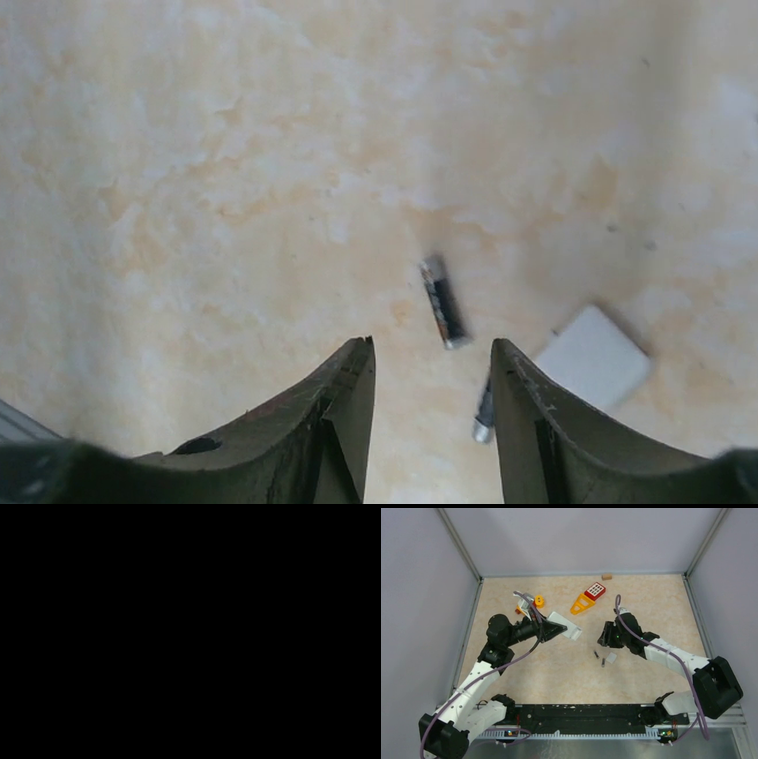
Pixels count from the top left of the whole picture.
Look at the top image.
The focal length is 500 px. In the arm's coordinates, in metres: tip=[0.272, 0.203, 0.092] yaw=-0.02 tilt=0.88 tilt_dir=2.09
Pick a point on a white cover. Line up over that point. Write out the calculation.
White cover: at (591, 358)
Spot straight below the gripper: (530, 304)
Error right in the picture ≈ 0.027 m
Error up in the picture ≈ -0.020 m
Picture right, in the arm's axes = (cos(yaw), sin(yaw)) = (cos(-0.02), sin(-0.02)) = (1.000, -0.020)
Picture up, in the arm's axes = (-sin(yaw), cos(yaw)) = (0.020, 1.000)
Move = error right · picture right + error up · picture up = 0.027 · (1.000, -0.020) + (-0.020) · (0.020, 1.000) = (0.027, -0.021) m
Target = tip + move = (0.272, 0.203) + (0.027, -0.021) = (0.299, 0.182) m
Distance to move = √(0.027² + (-0.021)²) = 0.034 m
Lined up before the move (within 0.02 m)? 0.034 ≥ 0.02, so no
